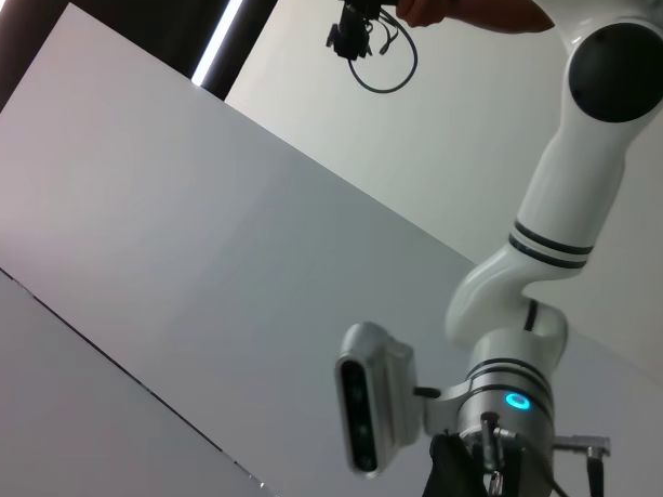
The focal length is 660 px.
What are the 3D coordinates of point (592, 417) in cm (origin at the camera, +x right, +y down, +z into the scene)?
(29.8, 19.3, 76.2)

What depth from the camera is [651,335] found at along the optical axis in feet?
5.967

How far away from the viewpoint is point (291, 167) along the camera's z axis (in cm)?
86.9

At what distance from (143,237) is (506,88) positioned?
56.93 inches

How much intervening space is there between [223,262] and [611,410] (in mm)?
505

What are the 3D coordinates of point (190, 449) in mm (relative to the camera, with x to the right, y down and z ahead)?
(-175, 251, 826)

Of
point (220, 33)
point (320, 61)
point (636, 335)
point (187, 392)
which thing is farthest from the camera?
point (220, 33)

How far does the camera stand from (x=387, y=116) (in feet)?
7.000

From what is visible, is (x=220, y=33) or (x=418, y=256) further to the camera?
(x=220, y=33)

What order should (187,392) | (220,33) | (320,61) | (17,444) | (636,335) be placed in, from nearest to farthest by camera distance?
(17,444)
(187,392)
(636,335)
(320,61)
(220,33)

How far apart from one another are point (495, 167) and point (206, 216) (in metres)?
1.309

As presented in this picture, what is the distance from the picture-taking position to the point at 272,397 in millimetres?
847

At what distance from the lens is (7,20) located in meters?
2.604

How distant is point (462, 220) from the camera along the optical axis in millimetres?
2015

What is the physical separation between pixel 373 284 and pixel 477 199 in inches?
49.25

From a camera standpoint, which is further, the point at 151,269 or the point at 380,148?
the point at 380,148

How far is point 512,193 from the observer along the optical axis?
1.971 metres

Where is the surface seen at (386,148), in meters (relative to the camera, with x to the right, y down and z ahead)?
(0.178, -0.321, 2.122)

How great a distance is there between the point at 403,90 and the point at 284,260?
1.401 metres

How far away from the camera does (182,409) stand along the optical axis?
0.859 m

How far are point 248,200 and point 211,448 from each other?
0.323 metres

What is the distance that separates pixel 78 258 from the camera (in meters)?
0.913

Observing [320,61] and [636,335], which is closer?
[636,335]
